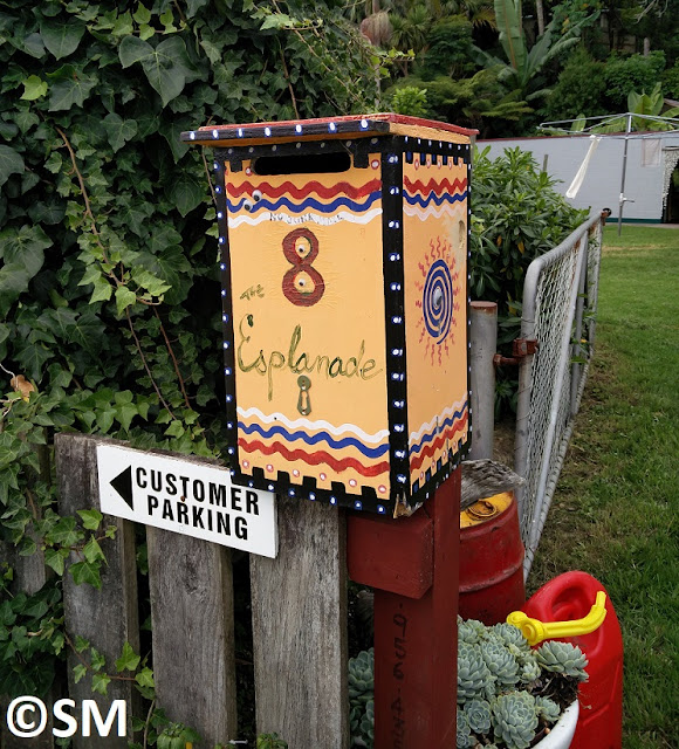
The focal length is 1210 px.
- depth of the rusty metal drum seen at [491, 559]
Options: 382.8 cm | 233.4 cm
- 233.4 cm
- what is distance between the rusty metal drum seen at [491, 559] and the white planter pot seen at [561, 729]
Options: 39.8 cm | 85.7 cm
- 39.8 cm
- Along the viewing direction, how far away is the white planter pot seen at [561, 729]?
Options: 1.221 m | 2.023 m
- 2.023 m
